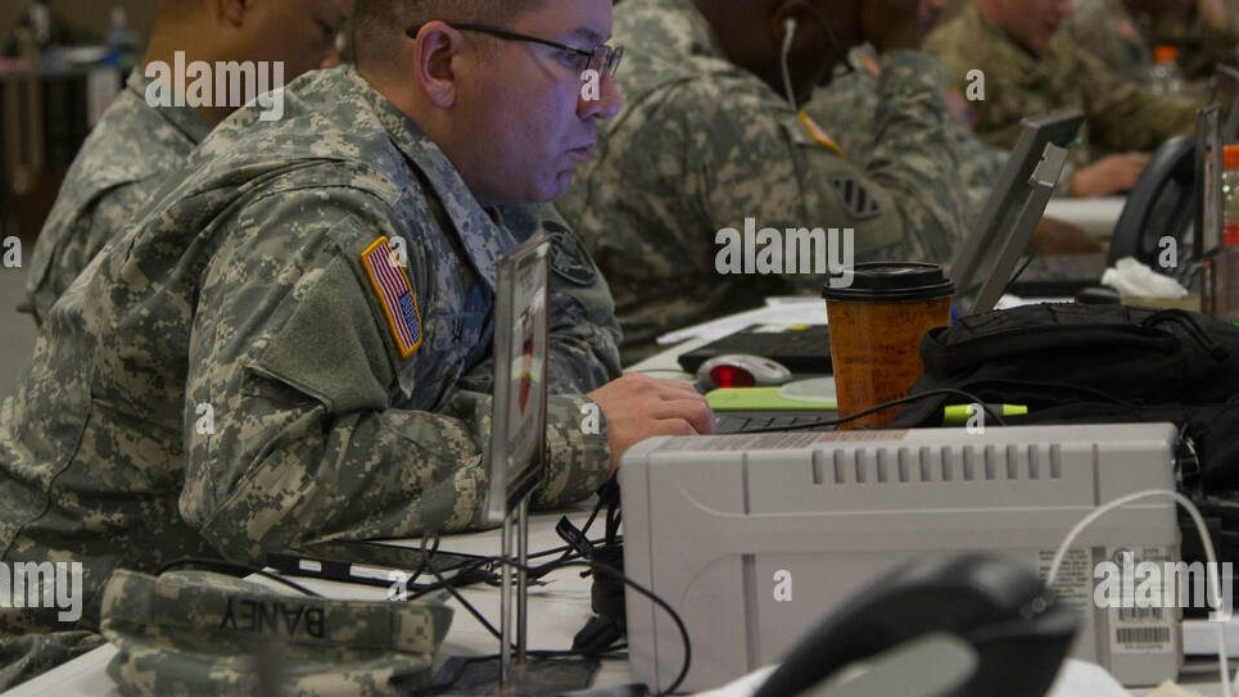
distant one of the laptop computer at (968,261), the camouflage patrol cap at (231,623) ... the laptop computer
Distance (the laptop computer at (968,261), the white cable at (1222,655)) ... 1.05 m
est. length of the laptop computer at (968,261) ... 0.45 m
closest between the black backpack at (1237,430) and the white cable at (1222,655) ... the white cable
